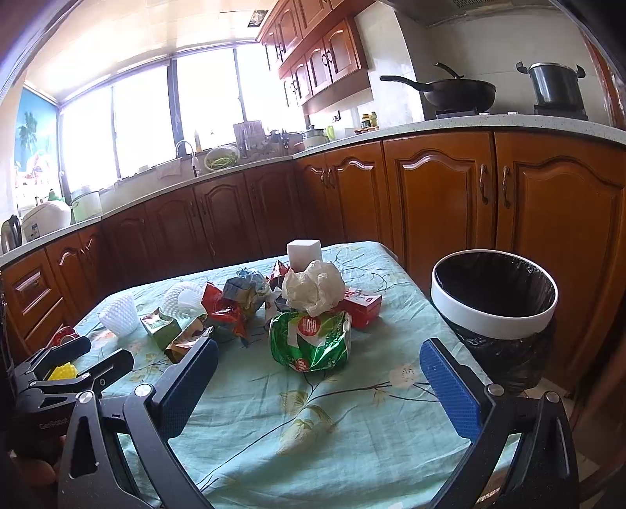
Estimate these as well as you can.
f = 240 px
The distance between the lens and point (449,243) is 71.5 cm.
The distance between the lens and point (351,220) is 120.3 cm.
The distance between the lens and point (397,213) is 89.0 cm.
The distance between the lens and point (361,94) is 144.5 cm.
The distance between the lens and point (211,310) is 27.1 cm.
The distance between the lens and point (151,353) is 28.7 cm.
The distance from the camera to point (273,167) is 151.6 cm.
